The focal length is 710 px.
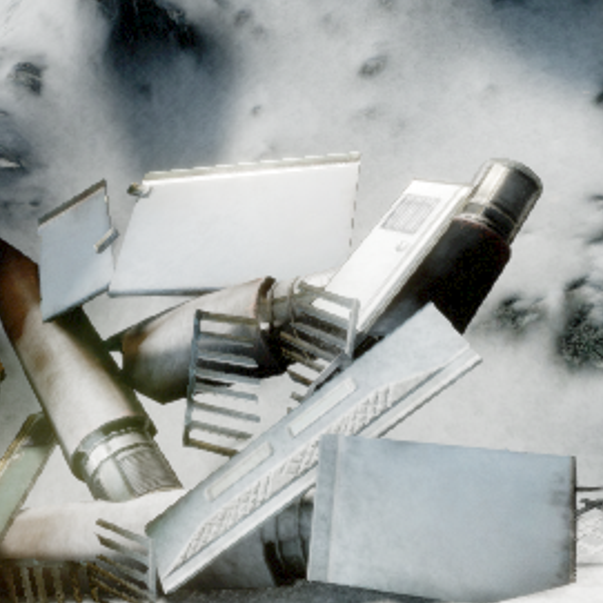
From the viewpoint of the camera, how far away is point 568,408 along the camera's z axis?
73.7 inches

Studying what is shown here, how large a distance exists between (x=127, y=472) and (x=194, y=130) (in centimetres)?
156

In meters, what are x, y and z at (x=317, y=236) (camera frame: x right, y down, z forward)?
(0.03, -0.19, 2.24)

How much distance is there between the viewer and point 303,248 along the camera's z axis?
222 centimetres

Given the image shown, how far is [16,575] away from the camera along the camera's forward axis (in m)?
1.99

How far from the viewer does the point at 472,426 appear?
6.45ft

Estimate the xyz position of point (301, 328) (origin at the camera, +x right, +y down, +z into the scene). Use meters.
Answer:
(-0.01, 0.07, 1.90)

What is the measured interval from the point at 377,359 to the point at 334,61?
58.7 inches

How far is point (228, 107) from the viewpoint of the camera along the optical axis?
117 inches

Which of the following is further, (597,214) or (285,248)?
(285,248)

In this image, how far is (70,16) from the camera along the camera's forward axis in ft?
11.3

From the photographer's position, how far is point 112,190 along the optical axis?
9.85 feet

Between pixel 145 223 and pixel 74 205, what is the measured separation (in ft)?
1.38

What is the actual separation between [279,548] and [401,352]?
56cm

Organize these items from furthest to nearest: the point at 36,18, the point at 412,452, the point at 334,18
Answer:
the point at 36,18 > the point at 334,18 > the point at 412,452

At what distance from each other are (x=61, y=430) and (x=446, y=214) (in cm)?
133

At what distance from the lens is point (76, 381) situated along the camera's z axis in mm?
2242

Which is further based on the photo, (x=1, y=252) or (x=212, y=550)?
(x=1, y=252)

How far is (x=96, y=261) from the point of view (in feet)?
8.05

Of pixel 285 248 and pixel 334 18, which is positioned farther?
pixel 334 18

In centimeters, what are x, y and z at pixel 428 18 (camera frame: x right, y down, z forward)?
(43, -101, 269)

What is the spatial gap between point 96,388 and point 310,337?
0.74 meters

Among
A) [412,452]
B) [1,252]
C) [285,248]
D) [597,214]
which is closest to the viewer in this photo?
[412,452]
